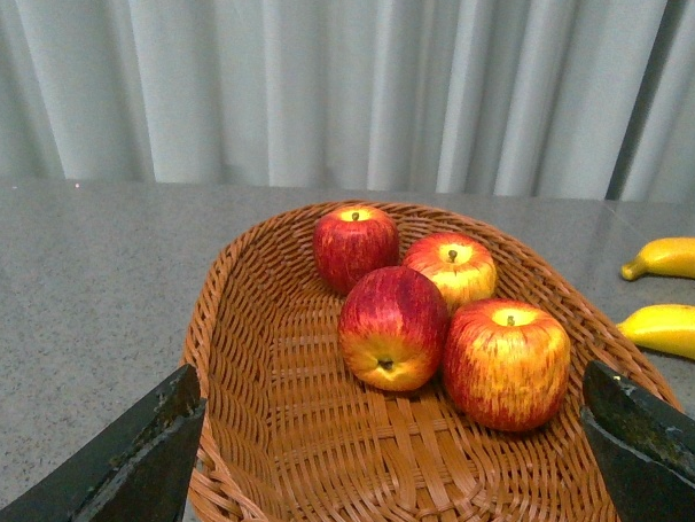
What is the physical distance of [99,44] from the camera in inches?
23.30

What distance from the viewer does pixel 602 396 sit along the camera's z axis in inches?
3.50

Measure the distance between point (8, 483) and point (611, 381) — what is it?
11.42 inches

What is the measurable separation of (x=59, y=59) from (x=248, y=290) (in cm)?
47.0

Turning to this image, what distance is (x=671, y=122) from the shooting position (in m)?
0.610

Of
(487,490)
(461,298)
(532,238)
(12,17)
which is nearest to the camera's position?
(487,490)

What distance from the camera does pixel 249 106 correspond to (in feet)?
2.073

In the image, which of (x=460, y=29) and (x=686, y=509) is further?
(x=460, y=29)

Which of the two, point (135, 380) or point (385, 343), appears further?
point (135, 380)

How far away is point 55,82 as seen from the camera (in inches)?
23.05

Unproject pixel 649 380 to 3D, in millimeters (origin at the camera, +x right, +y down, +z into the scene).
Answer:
(150, 59, 225)

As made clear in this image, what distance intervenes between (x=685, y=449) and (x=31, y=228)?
0.606 m

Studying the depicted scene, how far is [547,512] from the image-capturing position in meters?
0.216

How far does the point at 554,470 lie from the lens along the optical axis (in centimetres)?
23.7

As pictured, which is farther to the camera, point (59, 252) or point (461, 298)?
point (59, 252)

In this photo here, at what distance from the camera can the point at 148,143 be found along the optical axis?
2.147ft

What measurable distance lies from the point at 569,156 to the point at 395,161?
0.809 feet

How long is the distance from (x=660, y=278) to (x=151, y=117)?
631mm

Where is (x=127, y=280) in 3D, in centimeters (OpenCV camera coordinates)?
(-20.4, 1.8, 41.9)

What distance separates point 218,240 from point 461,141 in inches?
13.87

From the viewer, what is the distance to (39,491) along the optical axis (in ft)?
0.204

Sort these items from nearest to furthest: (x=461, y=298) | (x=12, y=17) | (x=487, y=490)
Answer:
(x=487, y=490) < (x=461, y=298) < (x=12, y=17)

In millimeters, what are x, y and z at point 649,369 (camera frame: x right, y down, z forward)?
(155, 56, 233)
